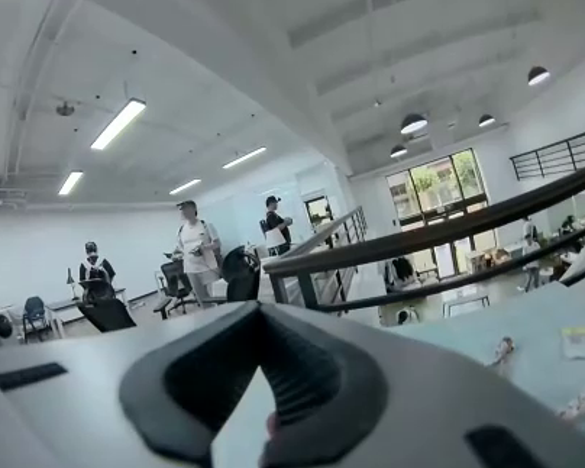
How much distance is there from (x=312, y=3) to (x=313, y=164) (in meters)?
3.67

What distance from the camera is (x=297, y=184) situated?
5.47 meters

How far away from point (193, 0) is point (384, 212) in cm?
712.0

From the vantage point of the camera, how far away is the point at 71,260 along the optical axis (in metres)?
3.65

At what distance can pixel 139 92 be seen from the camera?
2331 mm

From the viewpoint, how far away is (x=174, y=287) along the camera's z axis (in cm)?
358.7

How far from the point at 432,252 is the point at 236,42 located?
8025 mm

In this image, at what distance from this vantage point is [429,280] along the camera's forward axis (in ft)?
22.06

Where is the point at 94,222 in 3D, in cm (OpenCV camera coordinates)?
(-490.2, -11.6, 423.4)

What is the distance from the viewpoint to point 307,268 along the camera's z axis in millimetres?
914

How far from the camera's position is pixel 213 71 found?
1006 millimetres

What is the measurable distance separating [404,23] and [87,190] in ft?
23.94

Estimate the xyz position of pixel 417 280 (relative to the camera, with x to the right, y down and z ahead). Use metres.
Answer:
(3.931, 1.528, 6.585)

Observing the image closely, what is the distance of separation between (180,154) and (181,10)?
5034mm

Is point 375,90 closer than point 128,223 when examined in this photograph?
Yes

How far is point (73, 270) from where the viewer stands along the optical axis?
11.980 feet

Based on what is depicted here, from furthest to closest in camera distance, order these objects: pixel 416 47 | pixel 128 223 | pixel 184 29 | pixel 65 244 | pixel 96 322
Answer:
pixel 128 223
pixel 65 244
pixel 416 47
pixel 96 322
pixel 184 29

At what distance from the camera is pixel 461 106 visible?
5095 mm

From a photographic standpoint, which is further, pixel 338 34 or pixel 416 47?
pixel 416 47

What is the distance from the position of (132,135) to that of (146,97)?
1.19 m

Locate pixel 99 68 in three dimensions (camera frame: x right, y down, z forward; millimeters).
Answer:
(-2344, -1949, 1584)

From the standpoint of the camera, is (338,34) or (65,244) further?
(65,244)

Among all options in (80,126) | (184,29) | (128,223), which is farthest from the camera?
(128,223)
